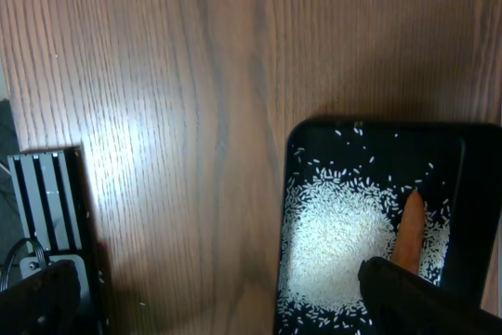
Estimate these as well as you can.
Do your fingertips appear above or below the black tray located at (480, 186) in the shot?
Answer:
below
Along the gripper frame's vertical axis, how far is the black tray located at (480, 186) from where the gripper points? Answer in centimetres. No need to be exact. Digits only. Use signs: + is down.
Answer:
6
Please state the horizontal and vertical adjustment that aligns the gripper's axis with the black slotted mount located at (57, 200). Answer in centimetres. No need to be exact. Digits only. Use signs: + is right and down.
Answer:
[-16, 9]
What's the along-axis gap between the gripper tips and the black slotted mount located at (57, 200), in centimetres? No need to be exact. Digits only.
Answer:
19
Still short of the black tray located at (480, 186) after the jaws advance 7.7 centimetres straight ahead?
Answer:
yes
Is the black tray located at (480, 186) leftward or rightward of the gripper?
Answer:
right
